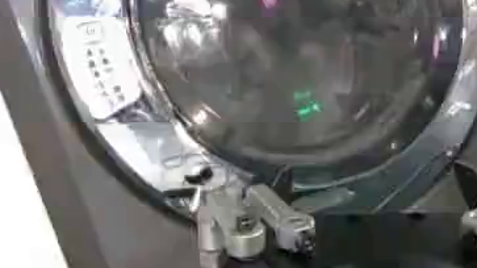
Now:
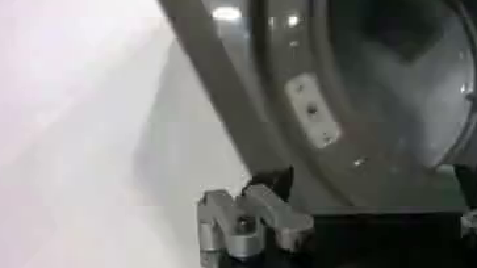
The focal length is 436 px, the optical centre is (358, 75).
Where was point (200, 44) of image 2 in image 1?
out of view
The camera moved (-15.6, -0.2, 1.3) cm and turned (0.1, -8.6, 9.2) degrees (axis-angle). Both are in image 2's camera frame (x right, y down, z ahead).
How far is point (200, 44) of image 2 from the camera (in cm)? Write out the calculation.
Match in image 1: out of view, so can't triangulate
Depth by eye ≈ 48.7 cm
